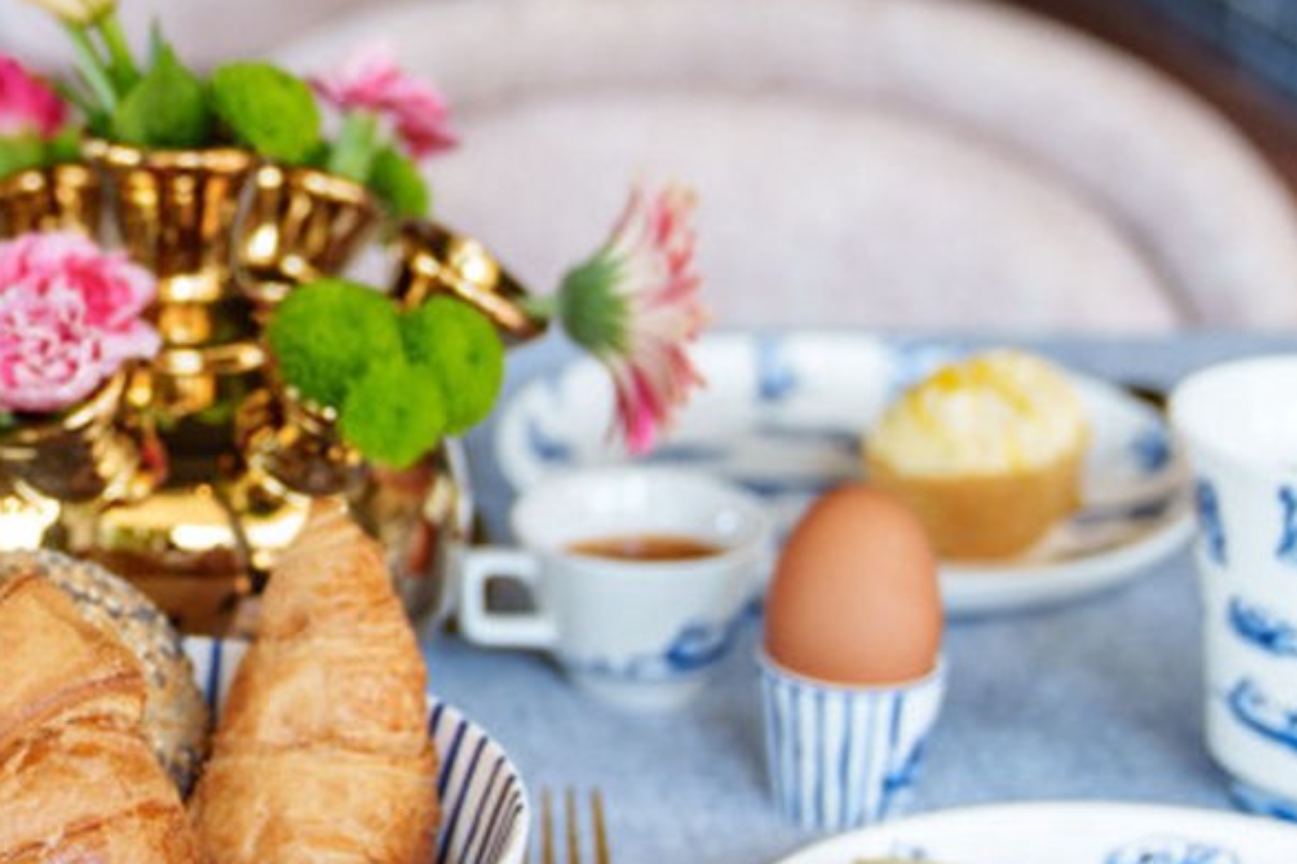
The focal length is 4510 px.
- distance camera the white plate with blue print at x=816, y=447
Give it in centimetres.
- 130.5 cm.
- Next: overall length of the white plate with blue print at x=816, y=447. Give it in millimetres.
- 197 mm.
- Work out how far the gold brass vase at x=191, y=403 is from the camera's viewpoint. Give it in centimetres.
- 107.9 cm.
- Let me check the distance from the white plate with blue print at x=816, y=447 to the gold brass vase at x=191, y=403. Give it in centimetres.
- 29.6 cm.
